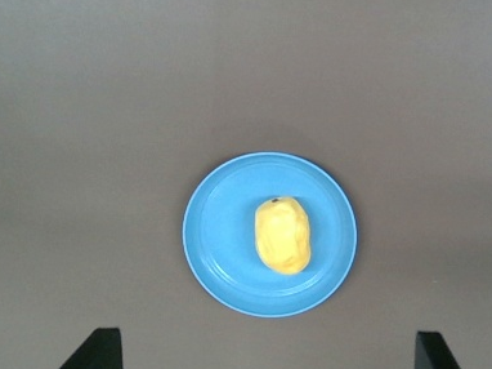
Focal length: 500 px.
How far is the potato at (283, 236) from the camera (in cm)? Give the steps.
True size ≈ 8.4 cm
Edge pixels: (283, 198), (283, 272)
Apparent size = 272 - 198 = 74 px
Depth = focal length * true size / apparent size = 500 * 8.4 / 74 = 56.8 cm
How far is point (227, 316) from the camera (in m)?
0.616
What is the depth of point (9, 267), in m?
0.608
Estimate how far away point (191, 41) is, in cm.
55.0
